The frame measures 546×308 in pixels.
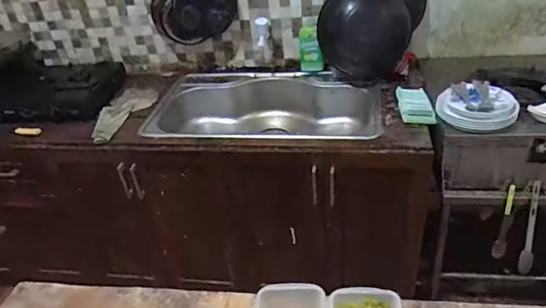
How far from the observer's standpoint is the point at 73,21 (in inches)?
77.36

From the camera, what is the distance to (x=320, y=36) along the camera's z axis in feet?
5.363

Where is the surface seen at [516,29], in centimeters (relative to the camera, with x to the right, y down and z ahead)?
(89.3, -45.4, 160.3)

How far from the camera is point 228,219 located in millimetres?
1639

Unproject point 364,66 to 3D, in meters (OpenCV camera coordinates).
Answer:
(0.342, -0.328, 1.642)

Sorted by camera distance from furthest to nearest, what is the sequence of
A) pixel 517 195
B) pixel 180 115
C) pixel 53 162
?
pixel 180 115 → pixel 53 162 → pixel 517 195

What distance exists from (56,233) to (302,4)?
138.4 centimetres

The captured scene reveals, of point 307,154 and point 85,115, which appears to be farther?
point 85,115

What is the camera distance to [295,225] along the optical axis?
5.122ft

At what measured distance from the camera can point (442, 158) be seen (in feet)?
4.429

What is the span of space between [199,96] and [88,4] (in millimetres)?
643

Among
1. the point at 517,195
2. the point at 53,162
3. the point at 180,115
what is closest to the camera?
the point at 517,195

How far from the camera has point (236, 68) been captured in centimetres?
195.1

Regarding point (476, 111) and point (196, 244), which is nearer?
point (476, 111)

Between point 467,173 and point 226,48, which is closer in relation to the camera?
point 467,173

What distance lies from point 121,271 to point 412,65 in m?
1.438

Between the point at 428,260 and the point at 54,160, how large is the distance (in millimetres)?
1441

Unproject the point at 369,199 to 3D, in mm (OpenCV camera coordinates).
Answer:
(320, 150, 1444)

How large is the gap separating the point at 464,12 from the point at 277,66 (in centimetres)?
75.9

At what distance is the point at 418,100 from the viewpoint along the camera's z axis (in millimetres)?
1478

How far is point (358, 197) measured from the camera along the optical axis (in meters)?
1.451

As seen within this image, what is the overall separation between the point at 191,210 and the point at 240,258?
0.267 metres

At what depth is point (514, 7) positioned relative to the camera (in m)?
1.575
